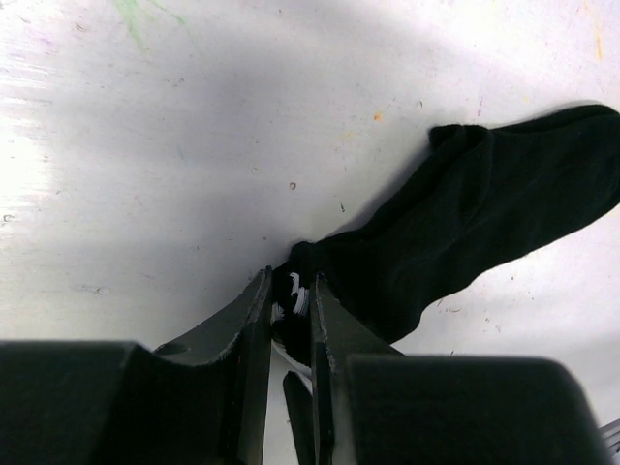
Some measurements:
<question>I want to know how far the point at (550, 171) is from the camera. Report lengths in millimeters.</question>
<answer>209 millimeters</answer>
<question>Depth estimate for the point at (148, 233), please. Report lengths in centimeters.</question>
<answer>12.5 centimeters</answer>
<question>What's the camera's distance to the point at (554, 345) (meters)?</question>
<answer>0.320 meters</answer>
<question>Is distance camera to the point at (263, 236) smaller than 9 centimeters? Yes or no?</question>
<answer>no</answer>
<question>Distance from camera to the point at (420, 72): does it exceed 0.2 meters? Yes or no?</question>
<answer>no</answer>
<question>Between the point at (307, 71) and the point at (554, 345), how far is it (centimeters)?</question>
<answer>32.1 centimeters</answer>
